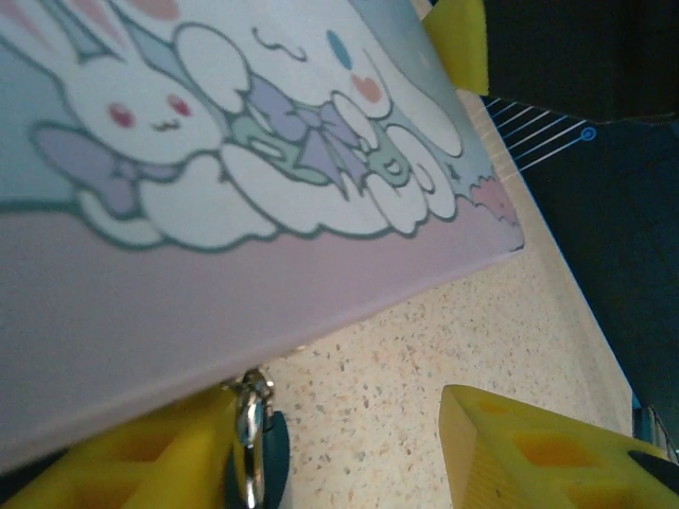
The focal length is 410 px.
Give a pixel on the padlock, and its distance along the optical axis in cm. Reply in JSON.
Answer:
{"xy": [253, 424], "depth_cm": 8.1}

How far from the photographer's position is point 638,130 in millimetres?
527

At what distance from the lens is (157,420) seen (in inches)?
2.81

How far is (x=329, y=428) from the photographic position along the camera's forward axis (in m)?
0.133

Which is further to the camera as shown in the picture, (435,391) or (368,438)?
(435,391)

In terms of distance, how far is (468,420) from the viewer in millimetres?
72

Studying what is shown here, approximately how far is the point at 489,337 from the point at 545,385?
0.078m

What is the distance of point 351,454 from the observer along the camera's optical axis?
13.6 cm

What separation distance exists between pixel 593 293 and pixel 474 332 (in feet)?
1.419

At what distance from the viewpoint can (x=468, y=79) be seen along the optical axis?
0.398 ft

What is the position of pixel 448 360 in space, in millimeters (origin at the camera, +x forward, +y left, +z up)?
(209, -55, -54)

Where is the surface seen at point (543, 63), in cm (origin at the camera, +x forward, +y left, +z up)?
(10.9, -5.4, 5.1)

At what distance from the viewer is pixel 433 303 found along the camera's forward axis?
0.221 m

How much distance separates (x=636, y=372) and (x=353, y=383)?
58.0 cm

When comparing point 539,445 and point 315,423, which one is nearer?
point 539,445

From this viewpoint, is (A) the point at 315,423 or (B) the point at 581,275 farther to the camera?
(B) the point at 581,275

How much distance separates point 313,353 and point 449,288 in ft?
0.412

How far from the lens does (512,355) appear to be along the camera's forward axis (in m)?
0.274
